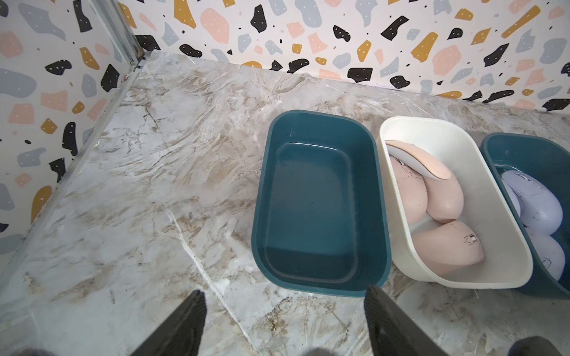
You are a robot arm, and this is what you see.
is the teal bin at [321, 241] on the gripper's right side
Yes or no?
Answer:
Yes.
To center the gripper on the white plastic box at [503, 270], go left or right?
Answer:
right
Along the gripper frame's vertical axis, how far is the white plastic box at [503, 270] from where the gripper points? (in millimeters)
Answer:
119 down
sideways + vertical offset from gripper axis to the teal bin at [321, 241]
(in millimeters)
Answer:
59 right; 112 down
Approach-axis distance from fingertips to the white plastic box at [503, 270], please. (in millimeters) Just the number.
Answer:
120
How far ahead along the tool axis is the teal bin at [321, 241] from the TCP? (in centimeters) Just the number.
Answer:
16.3
